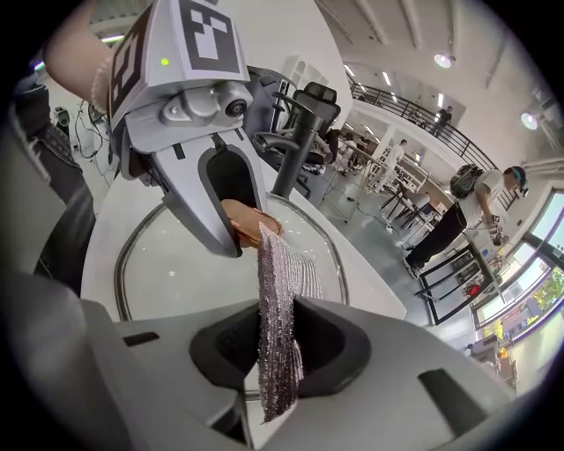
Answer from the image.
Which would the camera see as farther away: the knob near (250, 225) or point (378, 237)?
point (378, 237)
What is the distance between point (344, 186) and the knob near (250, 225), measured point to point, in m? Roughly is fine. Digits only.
2.6
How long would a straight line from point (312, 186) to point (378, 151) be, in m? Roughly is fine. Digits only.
4.6
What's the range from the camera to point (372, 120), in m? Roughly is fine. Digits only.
3.7
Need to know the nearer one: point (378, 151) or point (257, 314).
point (257, 314)
